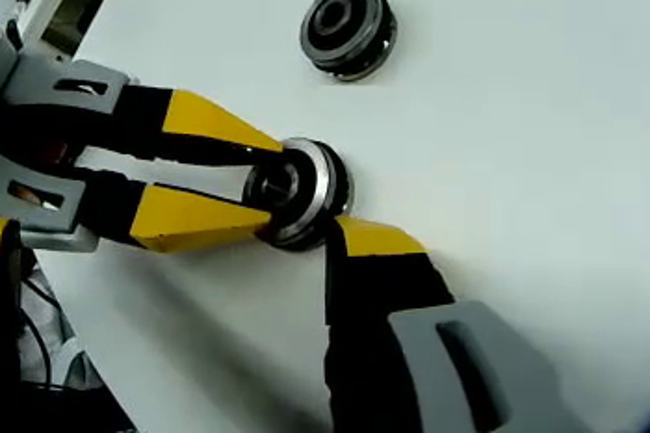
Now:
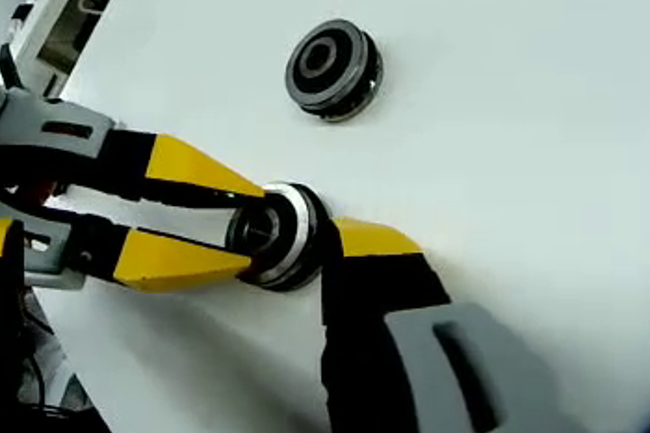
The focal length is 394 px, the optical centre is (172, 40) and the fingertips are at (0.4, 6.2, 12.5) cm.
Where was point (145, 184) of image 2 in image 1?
[161, 140]
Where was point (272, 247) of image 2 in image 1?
[290, 203]
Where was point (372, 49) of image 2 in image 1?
[386, 9]
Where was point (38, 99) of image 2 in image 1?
[50, 59]
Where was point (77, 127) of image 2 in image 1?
[91, 84]
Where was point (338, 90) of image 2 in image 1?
[352, 47]
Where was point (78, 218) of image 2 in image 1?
[93, 174]
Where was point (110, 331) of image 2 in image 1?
[120, 301]
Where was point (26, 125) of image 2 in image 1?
[39, 84]
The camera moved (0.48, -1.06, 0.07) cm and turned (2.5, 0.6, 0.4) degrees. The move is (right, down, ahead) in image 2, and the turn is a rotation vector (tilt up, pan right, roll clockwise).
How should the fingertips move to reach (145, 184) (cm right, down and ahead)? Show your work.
Same point in image 1: (161, 140)
Lens distortion: too large to triangulate
Depth ≈ 14.4 cm
Right of the camera ≈ -1.0 cm
Down from the camera ≈ 5.5 cm
Offset = (right, down, depth) − fingertips = (-1.0, 5.5, 14.4) − (0.4, 6.2, 12.5) = (-1.4, -0.7, 1.9) cm
If I closed now, would that point be between the fingertips? no
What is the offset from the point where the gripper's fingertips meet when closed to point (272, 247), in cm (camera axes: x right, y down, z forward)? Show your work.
Same point in image 1: (290, 203)
Lens distortion: too large to triangulate
Depth ≈ 12.1 cm
Right of the camera ≈ 3.5 cm
Down from the camera ≈ 7.2 cm
Offset = (right, down, depth) − fingertips = (3.5, 7.2, 12.1) − (0.4, 6.2, 12.5) = (3.1, 1.0, -0.4) cm
If I closed now, would that point be between the fingertips? maybe
